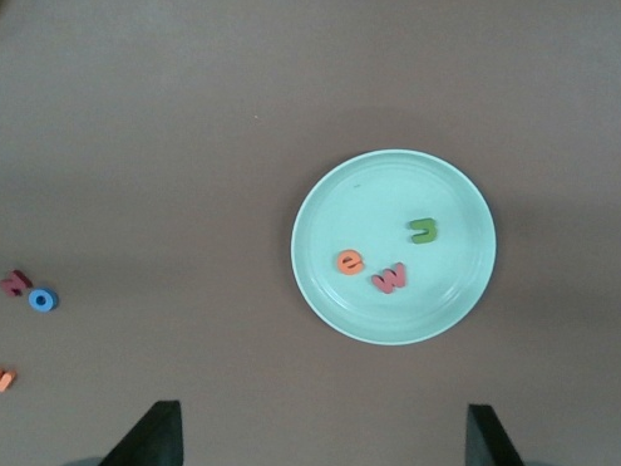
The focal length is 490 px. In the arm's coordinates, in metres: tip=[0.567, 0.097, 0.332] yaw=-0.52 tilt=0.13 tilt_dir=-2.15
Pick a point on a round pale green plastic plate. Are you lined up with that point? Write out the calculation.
Round pale green plastic plate: at (361, 207)
Spot straight below the gripper: (348, 217)
Offset right in the image ≈ 0.014 m
Offset up in the image ≈ 0.010 m
Image right, in the arm's axes = (cos(yaw), sin(yaw)) = (cos(-0.52), sin(-0.52)) = (0.868, -0.497)
Image up, in the arm's axes = (-sin(yaw), cos(yaw)) = (0.497, 0.868)
Move = offset right × image right + offset up × image up = 0.014 × (0.868, -0.497) + 0.010 × (0.497, 0.868) = (0.017, 0.002) m
Goal = tip + move = (0.567, 0.097) + (0.017, 0.002) = (0.584, 0.099) m
Distance to move = √(0.017² + 0.002²) = 0.017 m
Lined up (within 0.02 m)? 0.017 < 0.02, so yes
